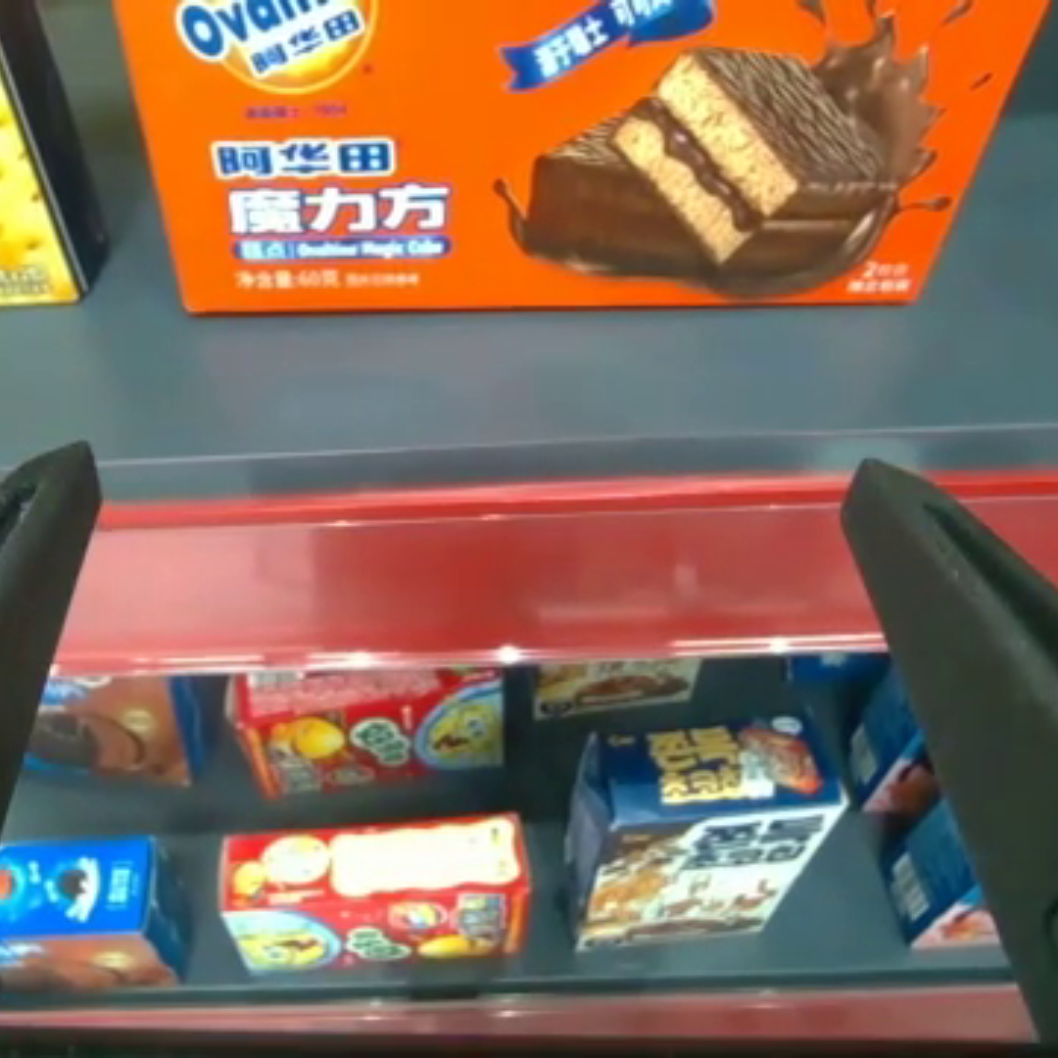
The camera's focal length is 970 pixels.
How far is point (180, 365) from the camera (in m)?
0.23
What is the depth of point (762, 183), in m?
0.21
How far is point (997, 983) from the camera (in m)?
0.50
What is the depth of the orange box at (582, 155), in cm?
20.7
